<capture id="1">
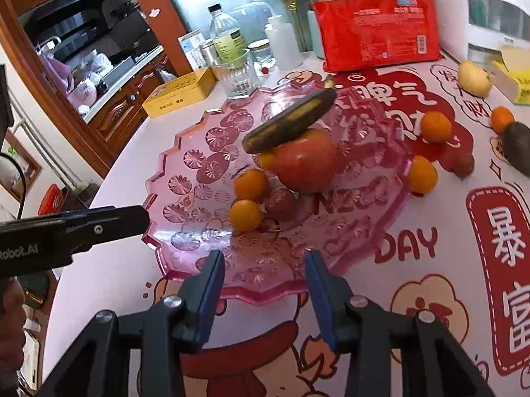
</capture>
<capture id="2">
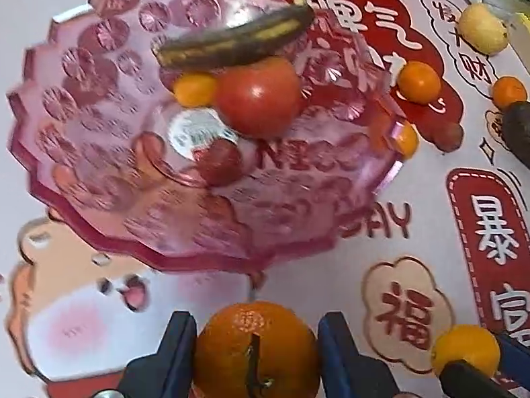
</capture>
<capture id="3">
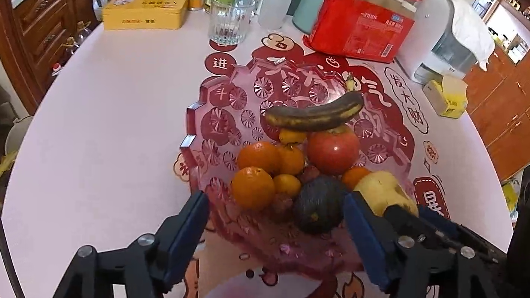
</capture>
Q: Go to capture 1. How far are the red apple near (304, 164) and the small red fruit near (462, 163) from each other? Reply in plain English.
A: The segment joining the red apple near (304, 164) and the small red fruit near (462, 163) has a length of 18 cm.
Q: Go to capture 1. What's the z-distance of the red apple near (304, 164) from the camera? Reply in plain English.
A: Along the camera's viewing axis, the red apple near (304, 164) is 22 cm out.
